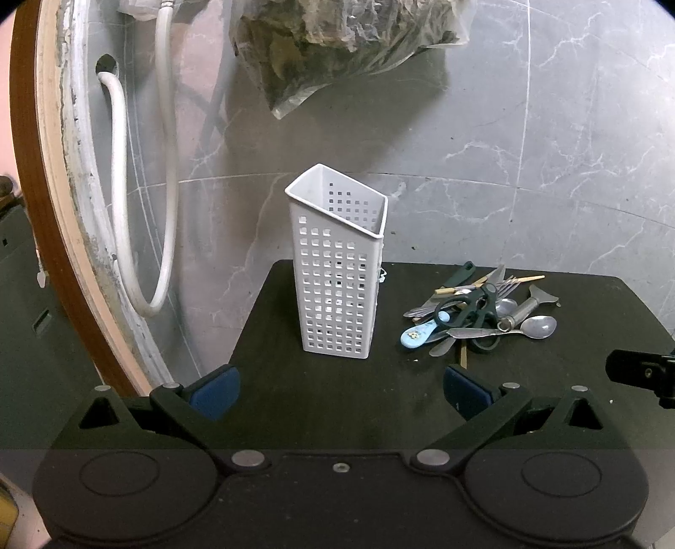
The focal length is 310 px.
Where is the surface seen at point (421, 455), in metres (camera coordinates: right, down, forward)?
(0.017, 0.035, 0.057)

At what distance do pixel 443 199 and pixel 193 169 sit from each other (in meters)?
0.380

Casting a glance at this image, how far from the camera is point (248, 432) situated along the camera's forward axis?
9.61 inches

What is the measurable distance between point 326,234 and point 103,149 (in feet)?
1.273

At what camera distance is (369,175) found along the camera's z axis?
16.54 inches

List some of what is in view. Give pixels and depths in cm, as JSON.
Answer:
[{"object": "tall white perforated holder", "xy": [338, 270], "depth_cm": 26.0}, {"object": "white hose", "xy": [122, 228], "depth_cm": 27.0}]

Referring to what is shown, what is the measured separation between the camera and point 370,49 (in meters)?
0.225

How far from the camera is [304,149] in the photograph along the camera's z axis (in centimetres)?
40.4

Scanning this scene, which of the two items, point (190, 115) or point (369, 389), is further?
point (190, 115)

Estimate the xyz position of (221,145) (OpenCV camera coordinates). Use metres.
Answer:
(-0.171, -0.205, 0.402)

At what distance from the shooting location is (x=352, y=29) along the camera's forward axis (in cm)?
20.4

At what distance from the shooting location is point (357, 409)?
0.878ft

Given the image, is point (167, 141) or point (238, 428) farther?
point (167, 141)

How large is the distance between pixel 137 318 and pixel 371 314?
43.1 centimetres

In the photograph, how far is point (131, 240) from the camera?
1.435ft

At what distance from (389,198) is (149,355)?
50.8cm

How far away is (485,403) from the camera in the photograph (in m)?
0.094

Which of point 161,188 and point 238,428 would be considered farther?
point 161,188
